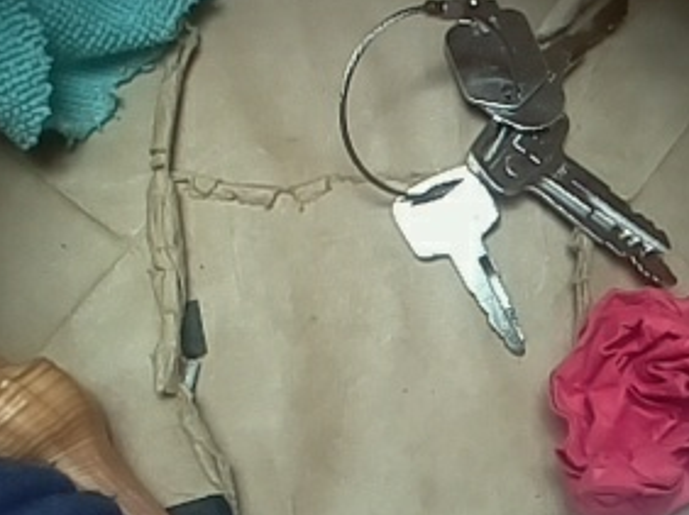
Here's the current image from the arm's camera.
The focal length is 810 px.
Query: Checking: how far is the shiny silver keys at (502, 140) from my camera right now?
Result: 21.3 cm
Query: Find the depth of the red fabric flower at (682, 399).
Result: 17.3 cm
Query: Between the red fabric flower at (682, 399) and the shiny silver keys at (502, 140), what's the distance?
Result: 8.0 cm
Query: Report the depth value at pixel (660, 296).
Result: 18.8 cm
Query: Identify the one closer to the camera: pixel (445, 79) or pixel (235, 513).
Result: Pixel (235, 513)
